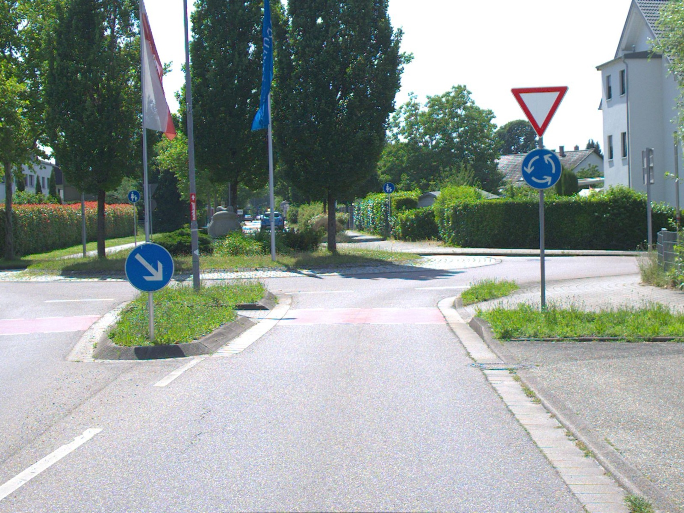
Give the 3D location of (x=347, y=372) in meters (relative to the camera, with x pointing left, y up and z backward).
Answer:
(-0.06, -1.19, -15.23)

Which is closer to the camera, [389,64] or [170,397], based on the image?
[170,397]

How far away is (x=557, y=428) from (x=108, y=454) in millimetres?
3498

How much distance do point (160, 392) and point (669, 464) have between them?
17.9 feet

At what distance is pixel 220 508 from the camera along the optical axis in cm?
794

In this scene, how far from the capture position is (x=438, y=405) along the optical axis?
40.8ft

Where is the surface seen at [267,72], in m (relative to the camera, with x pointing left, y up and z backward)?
(2.50, 6.11, -48.89)

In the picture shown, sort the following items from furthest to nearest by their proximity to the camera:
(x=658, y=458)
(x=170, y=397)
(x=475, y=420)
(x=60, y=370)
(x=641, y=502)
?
(x=60, y=370) > (x=170, y=397) > (x=475, y=420) > (x=658, y=458) > (x=641, y=502)

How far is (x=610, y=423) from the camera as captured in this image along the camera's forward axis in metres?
11.3

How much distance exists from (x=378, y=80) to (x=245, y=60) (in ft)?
27.9

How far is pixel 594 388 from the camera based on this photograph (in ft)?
44.3

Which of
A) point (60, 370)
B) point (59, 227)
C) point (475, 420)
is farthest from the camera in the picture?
point (59, 227)

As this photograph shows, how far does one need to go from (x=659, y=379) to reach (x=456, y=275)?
22242 mm

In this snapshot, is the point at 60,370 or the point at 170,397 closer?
the point at 170,397

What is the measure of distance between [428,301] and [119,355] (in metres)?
12.1

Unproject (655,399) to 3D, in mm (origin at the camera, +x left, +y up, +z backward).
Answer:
(-2692, -1218, -12602)

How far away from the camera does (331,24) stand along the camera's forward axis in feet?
137

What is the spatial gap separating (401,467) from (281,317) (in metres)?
14.9

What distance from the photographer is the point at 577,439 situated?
1064cm

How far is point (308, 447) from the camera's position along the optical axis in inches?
401

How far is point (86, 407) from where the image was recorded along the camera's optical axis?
40.5 feet

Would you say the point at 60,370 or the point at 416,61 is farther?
the point at 416,61

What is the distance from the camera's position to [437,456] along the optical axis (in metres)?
9.77
